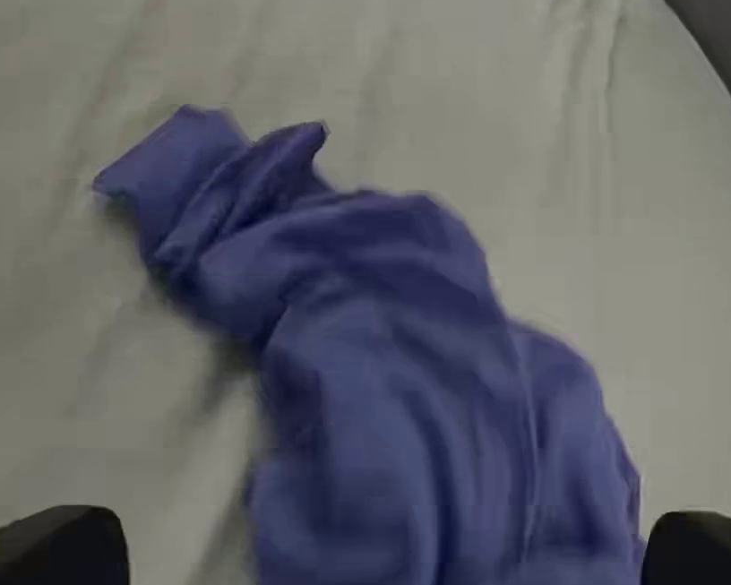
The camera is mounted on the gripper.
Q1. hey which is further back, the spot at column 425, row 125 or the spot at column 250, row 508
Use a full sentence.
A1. Between the spot at column 425, row 125 and the spot at column 250, row 508, the object deeper in the scene is the spot at column 425, row 125.

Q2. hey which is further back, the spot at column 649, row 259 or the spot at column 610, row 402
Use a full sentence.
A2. Between the spot at column 649, row 259 and the spot at column 610, row 402, the object deeper in the scene is the spot at column 649, row 259.

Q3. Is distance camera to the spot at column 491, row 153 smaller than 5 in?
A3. No

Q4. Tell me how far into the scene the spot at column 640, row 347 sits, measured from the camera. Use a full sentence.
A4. The distance between the lens and the spot at column 640, row 347 is 11.5 in.

